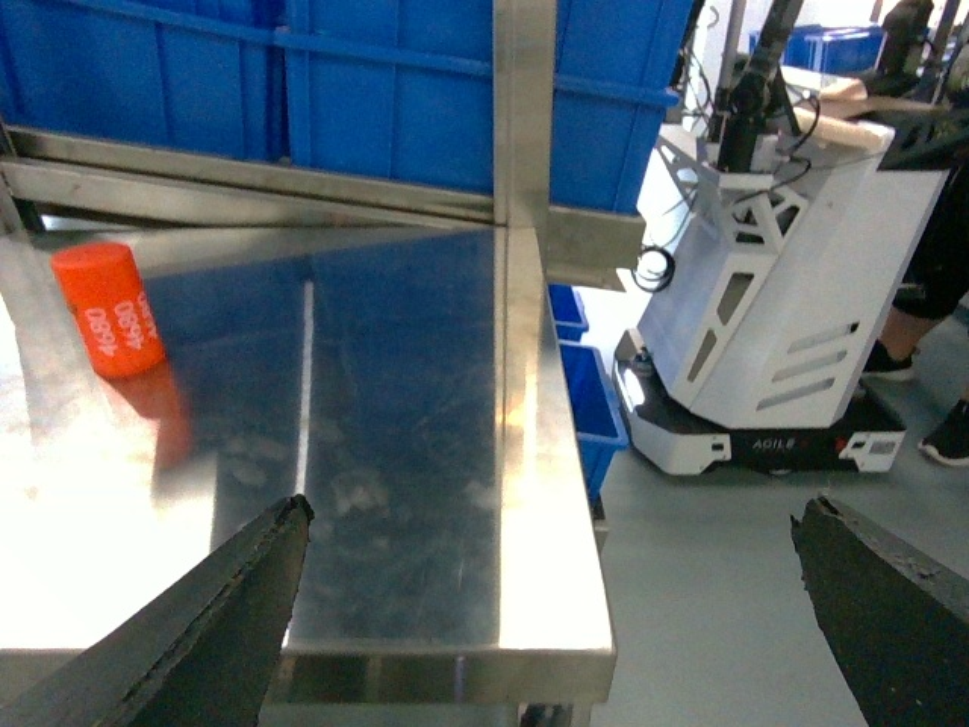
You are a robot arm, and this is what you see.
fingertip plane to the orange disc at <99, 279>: 0.290 meters
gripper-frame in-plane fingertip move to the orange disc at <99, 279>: Left 0.270 meters / down 0.071 meters
